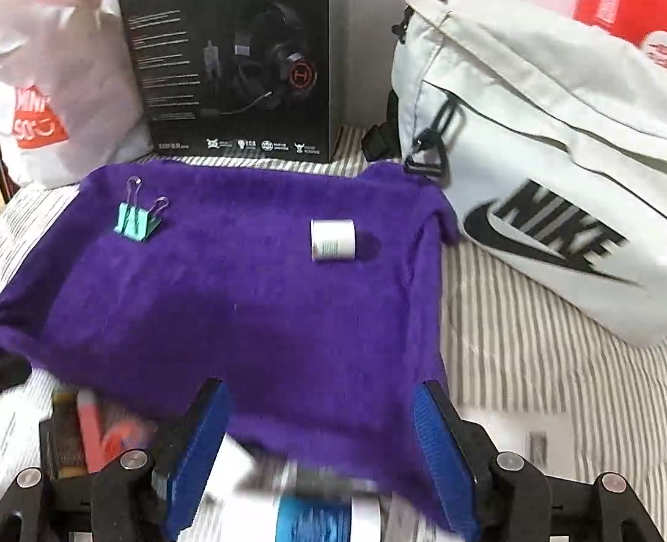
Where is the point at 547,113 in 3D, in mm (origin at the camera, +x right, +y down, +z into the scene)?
(152, -113, 219)

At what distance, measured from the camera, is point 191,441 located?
0.08 metres

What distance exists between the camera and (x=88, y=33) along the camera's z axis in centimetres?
26.8

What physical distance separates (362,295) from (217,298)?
4.11 inches

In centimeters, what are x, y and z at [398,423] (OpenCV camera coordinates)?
(3.7, 8.6, 19.9)

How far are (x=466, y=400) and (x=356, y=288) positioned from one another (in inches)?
4.31

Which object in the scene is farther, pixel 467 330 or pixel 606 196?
pixel 467 330

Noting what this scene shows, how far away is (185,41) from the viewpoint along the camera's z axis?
11.42 inches

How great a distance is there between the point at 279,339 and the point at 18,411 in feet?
0.72

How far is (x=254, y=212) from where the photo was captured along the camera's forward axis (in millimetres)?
321

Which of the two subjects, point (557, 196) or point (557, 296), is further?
point (557, 296)

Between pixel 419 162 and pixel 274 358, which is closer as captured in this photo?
pixel 274 358

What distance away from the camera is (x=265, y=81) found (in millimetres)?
318

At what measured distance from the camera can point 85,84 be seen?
284mm

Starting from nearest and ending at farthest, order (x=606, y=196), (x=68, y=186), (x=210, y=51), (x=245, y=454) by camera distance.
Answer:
1. (x=245, y=454)
2. (x=606, y=196)
3. (x=210, y=51)
4. (x=68, y=186)

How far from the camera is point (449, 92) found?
0.769 ft

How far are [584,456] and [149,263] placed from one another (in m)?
0.36

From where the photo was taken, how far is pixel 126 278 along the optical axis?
0.28 meters

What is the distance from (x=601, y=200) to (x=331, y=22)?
0.25 metres

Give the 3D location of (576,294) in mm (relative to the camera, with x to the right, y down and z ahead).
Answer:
(187, 16, 245)

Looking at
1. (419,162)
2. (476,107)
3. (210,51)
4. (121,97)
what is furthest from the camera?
(121,97)

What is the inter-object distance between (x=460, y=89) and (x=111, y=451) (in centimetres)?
32.4

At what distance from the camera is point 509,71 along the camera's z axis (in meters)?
0.21
